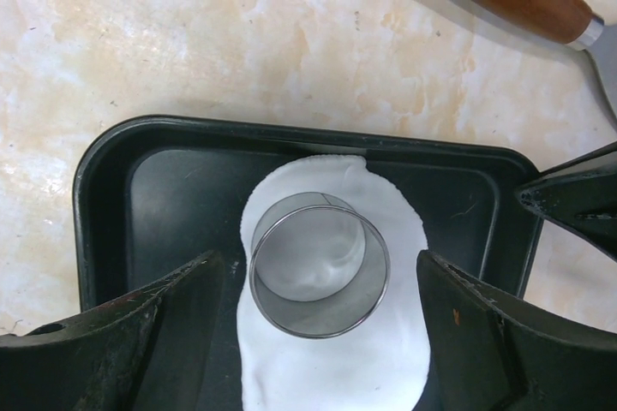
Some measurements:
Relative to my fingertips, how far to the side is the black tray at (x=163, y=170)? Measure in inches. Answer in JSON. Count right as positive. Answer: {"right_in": -3.1}
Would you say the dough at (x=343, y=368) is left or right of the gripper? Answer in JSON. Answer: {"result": "right"}
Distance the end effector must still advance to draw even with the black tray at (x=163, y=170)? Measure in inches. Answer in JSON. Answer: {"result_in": 2.1}
